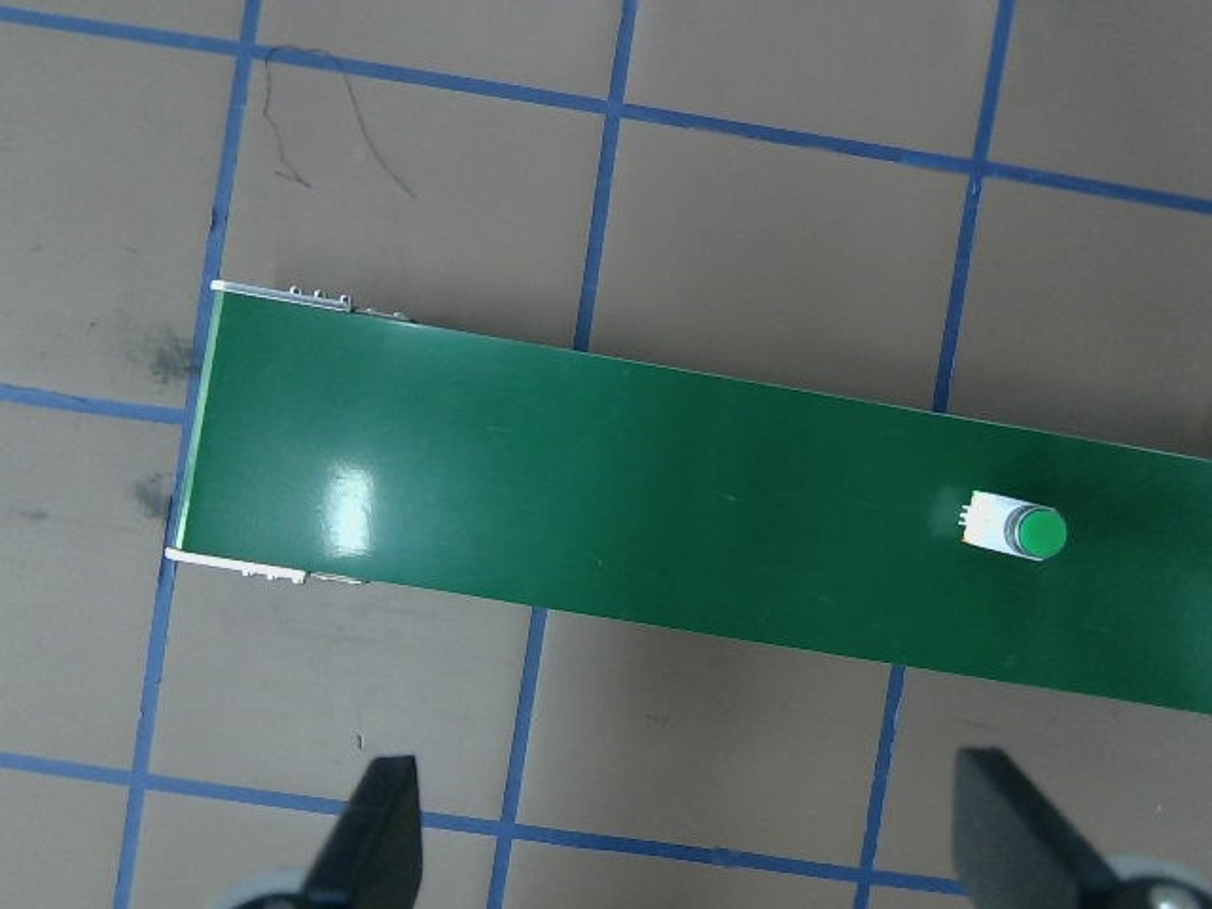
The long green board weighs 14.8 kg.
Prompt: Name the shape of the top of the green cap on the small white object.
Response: Round, like a disc

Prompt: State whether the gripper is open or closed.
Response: The gripper is open, with its two fingers spread wide apart.

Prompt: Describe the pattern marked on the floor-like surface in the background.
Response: Blue lines cross each other to form a grid on the greyish-brown surface.

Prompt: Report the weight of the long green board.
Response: The long green board weighs 14.8 kg.

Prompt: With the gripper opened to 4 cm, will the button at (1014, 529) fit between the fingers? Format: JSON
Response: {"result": true}

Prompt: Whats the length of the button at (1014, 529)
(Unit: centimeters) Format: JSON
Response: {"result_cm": 6.1}

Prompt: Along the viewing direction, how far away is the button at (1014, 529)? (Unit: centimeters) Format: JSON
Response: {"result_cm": 47.2}

